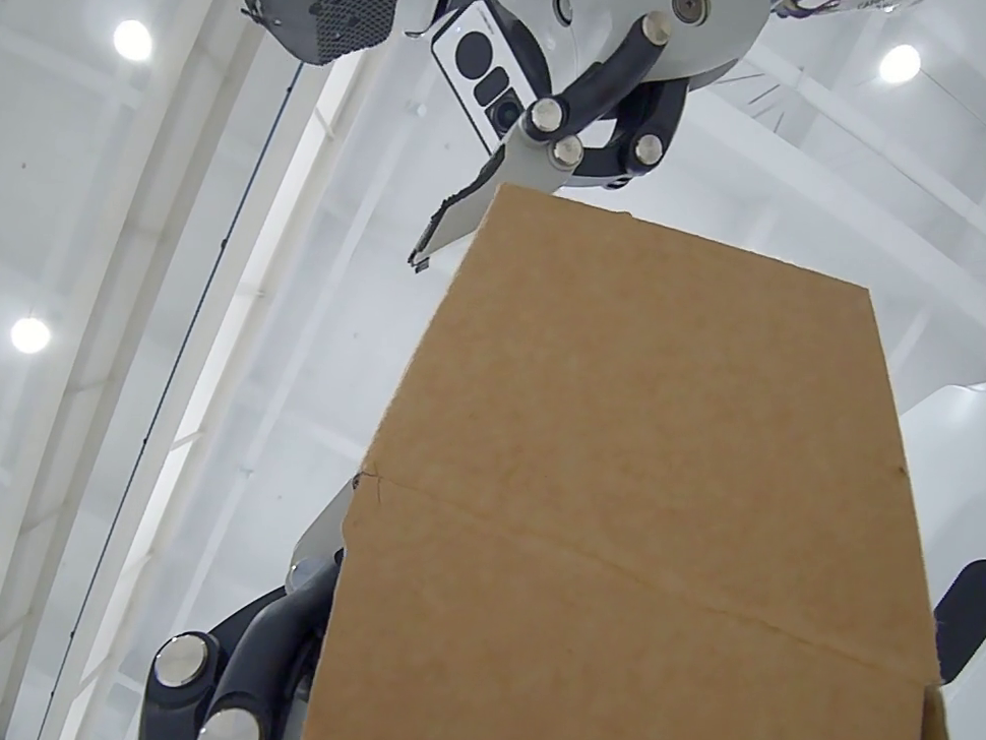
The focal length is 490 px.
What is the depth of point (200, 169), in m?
2.714
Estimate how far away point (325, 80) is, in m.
2.397
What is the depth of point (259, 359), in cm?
309.5
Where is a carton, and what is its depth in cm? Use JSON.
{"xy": [644, 521], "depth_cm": 6.3}
